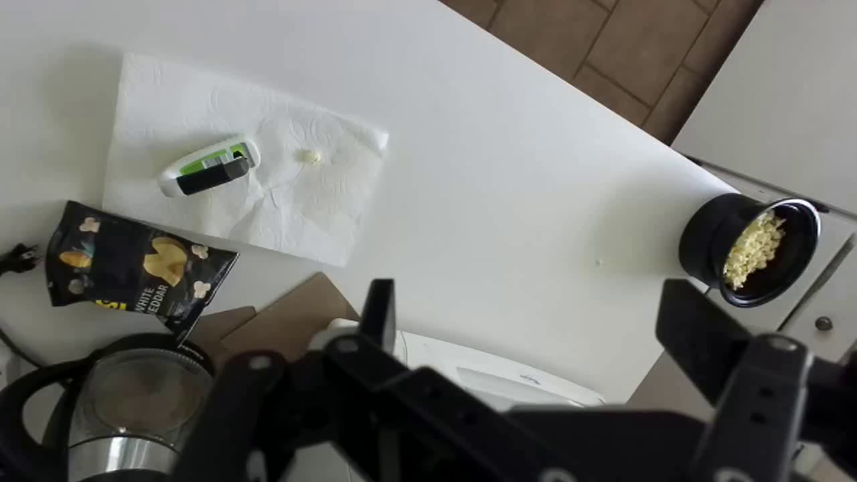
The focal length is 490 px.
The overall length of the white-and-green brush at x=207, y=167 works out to 10.3 cm.
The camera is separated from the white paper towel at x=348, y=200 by 60.9 cm.
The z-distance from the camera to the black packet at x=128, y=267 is 52.9 cm.
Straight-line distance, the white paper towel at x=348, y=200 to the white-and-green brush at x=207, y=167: 16.6 cm.
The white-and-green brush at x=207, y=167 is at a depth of 50.6 cm.
